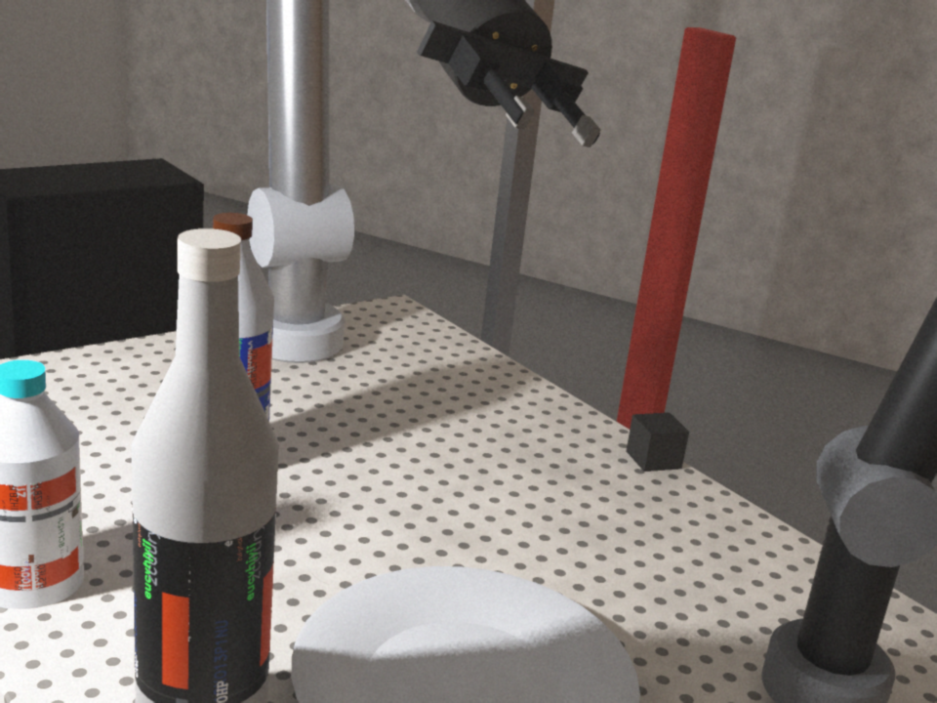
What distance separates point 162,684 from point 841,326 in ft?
11.57

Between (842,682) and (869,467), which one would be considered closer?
(869,467)

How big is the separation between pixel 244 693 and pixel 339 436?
0.40m

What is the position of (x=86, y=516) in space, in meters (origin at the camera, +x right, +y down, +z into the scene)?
(-0.289, 0.125, 0.864)

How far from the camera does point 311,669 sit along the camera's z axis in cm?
71.0

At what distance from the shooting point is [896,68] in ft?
11.54

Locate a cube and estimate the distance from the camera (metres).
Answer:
(657, 441), 1.014 metres

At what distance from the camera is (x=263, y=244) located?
1128 mm

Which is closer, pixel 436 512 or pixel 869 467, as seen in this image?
pixel 869 467

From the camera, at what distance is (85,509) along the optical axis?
874mm

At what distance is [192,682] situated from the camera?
2.034 ft

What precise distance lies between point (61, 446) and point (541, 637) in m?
0.34

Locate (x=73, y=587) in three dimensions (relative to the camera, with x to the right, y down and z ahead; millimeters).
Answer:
(-268, 160, 777)

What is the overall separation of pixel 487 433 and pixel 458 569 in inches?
9.99

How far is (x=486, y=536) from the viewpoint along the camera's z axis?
89.8 cm

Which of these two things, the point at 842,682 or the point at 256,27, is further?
the point at 256,27

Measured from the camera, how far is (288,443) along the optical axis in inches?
39.45

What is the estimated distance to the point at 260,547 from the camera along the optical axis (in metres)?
0.61
